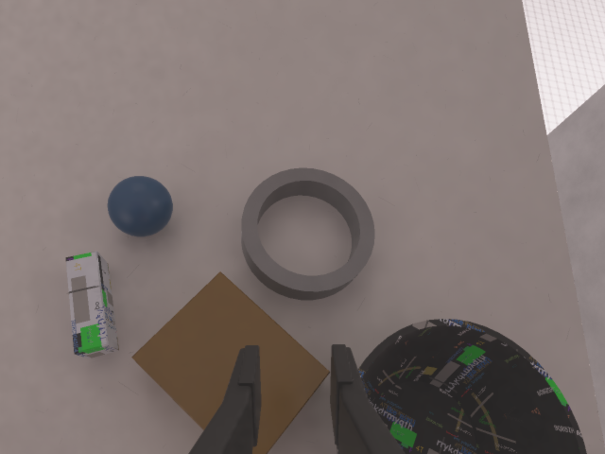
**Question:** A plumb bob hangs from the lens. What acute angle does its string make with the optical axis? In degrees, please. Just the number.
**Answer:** 26

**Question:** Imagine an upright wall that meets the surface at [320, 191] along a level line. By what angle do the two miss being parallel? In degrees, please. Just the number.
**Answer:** 0

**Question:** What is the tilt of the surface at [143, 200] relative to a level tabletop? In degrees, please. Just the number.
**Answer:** 23

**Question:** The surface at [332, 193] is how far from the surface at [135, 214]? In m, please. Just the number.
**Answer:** 0.144

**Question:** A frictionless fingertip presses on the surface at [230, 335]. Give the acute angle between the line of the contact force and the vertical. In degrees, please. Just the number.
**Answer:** 0

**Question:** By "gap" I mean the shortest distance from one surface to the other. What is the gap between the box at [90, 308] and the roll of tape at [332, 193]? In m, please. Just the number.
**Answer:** 0.093

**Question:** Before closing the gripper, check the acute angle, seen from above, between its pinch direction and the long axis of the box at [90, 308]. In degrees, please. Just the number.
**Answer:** 74

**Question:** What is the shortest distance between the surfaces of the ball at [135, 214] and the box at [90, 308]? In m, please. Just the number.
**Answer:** 0.021

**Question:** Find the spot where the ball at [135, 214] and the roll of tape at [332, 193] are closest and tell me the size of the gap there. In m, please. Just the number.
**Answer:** 0.049

